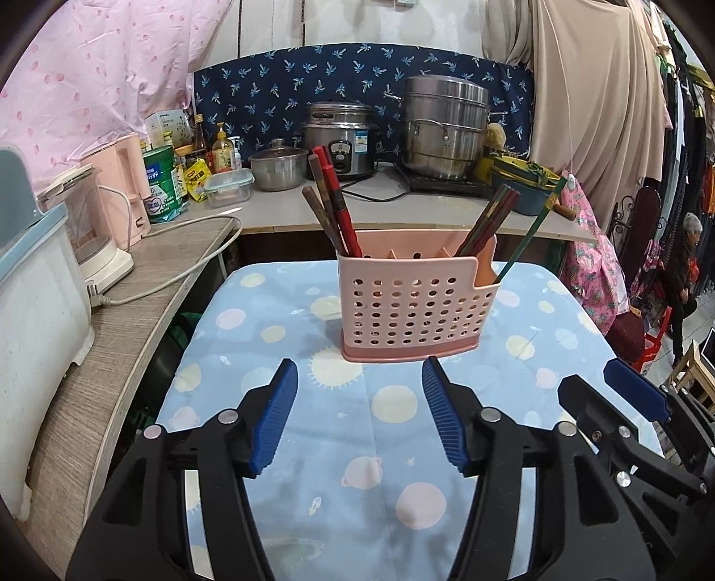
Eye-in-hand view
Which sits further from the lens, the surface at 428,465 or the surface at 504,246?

Probably the surface at 504,246.

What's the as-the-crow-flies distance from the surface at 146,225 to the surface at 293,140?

Just about 723 mm.

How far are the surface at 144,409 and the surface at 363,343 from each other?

About 450 mm, straight-line.

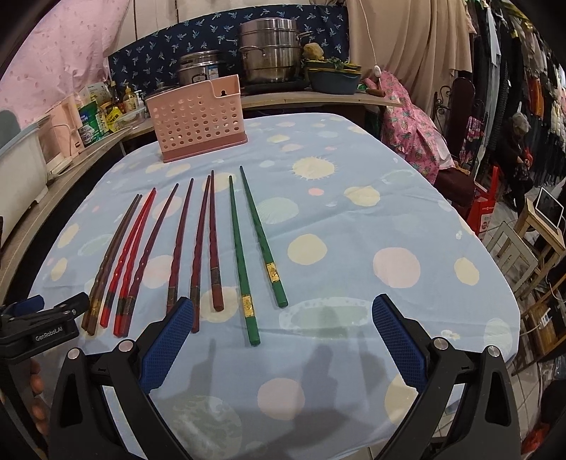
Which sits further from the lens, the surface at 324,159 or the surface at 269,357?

Probably the surface at 324,159.

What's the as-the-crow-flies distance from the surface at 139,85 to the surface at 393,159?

Just about 1441 mm.

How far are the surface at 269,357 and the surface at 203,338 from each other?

About 51 mm, straight-line.

